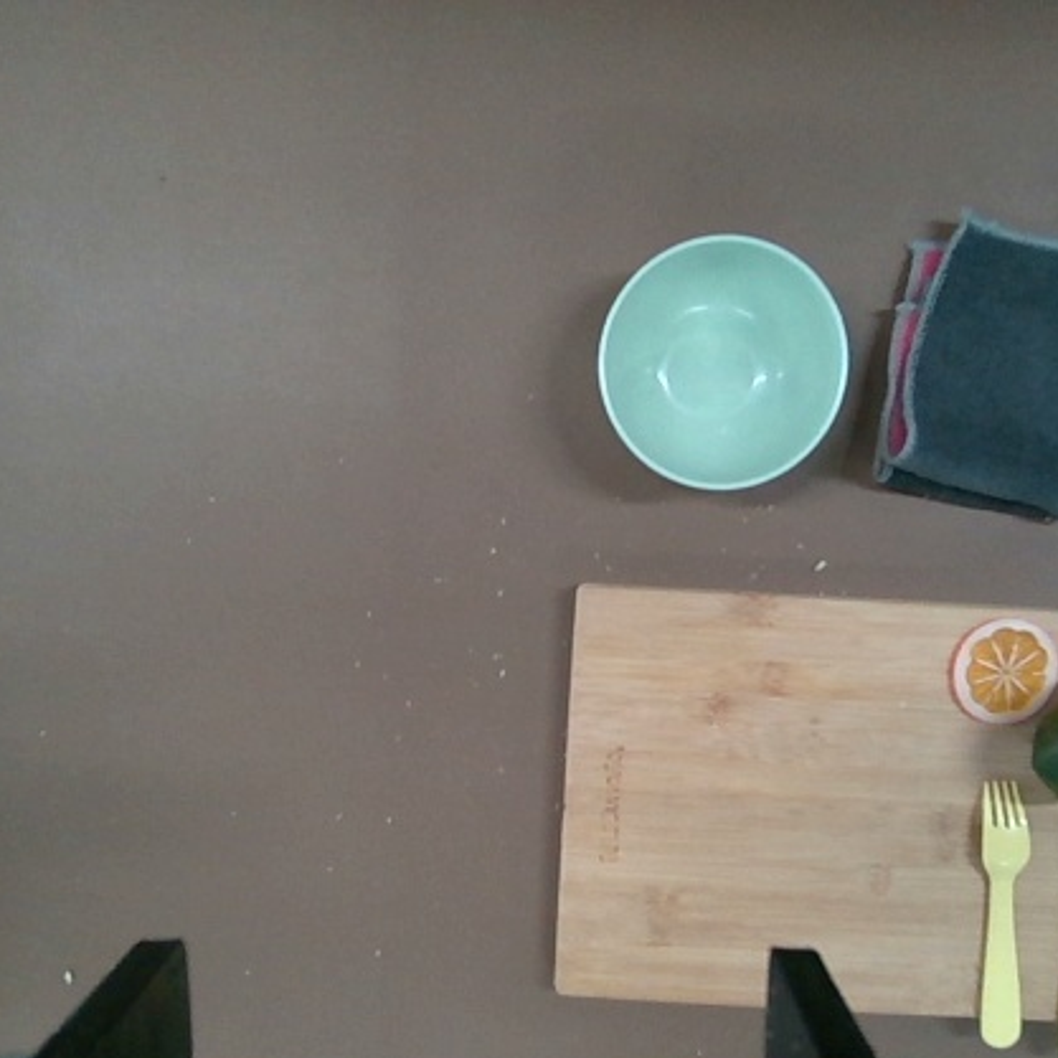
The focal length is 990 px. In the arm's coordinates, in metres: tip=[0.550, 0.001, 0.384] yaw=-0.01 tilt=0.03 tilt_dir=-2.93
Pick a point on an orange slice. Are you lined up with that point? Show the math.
Orange slice: pixel (1005, 666)
Spot straight below the gripper: (548, 635)
Error right in the picture ≈ 0.244 m
Error up in the picture ≈ -0.016 m
Picture right, in the arm's axes = (cos(yaw), sin(yaw)) = (cos(-0.01), sin(-0.01)) = (1.000, -0.010)
Picture up, in the arm's axes = (-sin(yaw), cos(yaw)) = (0.010, 1.000)
Move = error right · picture right + error up · picture up = 0.244 · (1.000, -0.010) + (-0.016) · (0.010, 1.000) = (0.244, -0.018) m
Target = tip + move = (0.550, 0.001) + (0.244, -0.018) = (0.794, -0.017) m
Distance to move = √(0.244² + (-0.018)²) = 0.245 m
Lined up (within 0.02 m)? 0.245 ≥ 0.02, so no
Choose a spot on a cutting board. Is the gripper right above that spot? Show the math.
Cutting board: pixel (780, 767)
Spot straight below the gripper: (548, 635)
Error right in the picture ≈ 0.126 m
Error up in the picture ≈ -0.072 m
Picture right, in the arm's axes = (cos(yaw), sin(yaw)) = (cos(-0.01), sin(-0.01)) = (1.000, -0.010)
Picture up, in the arm's axes = (-sin(yaw), cos(yaw)) = (0.010, 1.000)
Move = error right · picture right + error up · picture up = 0.126 · (1.000, -0.010) + (-0.072) · (0.010, 1.000) = (0.125, -0.073) m
Target = tip + move = (0.550, 0.001) + (0.125, -0.073) = (0.675, -0.072) m
Distance to move = √(0.125² + (-0.073)²) = 0.145 m
Lined up (within 0.02 m)? 0.145 ≥ 0.02, so no
